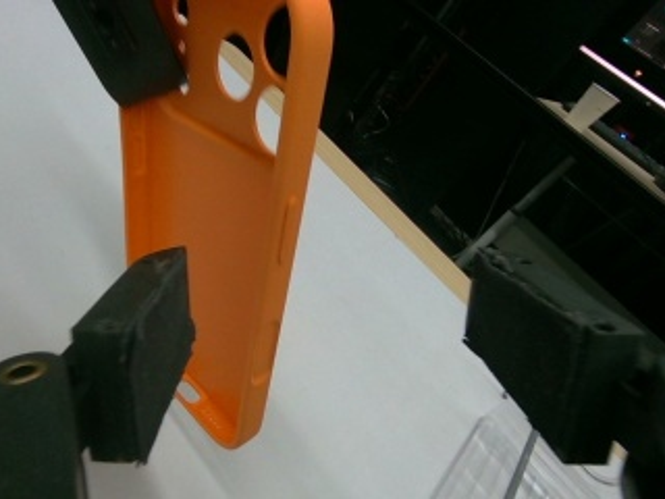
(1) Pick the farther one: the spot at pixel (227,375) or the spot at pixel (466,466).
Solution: Between the spot at pixel (227,375) and the spot at pixel (466,466), the one lying at greater depth is the spot at pixel (466,466).
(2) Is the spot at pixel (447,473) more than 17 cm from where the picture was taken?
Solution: Yes.
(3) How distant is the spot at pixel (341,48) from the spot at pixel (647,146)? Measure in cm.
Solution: Straight-line distance, the spot at pixel (647,146) to the spot at pixel (341,48): 99.5 cm.
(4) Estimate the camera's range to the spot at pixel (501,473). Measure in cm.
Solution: The depth of the spot at pixel (501,473) is 30.4 cm.
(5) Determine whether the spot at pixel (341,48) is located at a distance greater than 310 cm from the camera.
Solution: No.
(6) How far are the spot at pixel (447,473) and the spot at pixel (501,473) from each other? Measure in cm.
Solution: In the real scene, the spot at pixel (447,473) and the spot at pixel (501,473) are separated by 4.8 cm, point to point.
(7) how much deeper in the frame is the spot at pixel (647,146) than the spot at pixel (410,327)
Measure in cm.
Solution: The spot at pixel (647,146) is more remote from the camera than the spot at pixel (410,327) by 108.9 cm.
